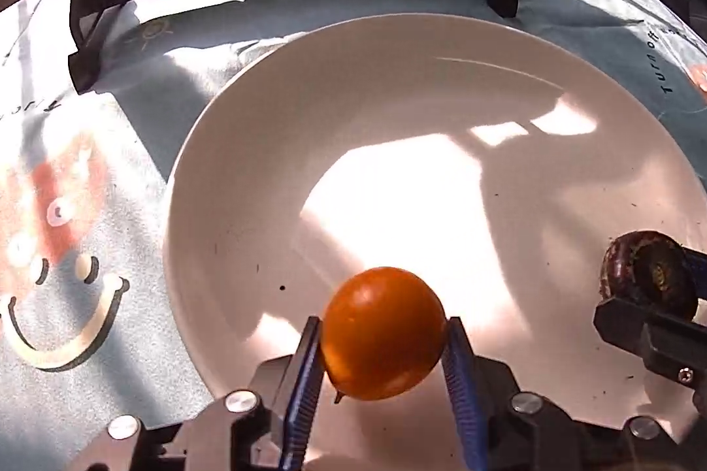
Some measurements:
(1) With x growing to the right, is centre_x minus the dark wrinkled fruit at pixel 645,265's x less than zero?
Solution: yes
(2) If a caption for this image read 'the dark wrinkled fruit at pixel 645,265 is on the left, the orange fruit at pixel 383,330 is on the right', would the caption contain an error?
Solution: yes
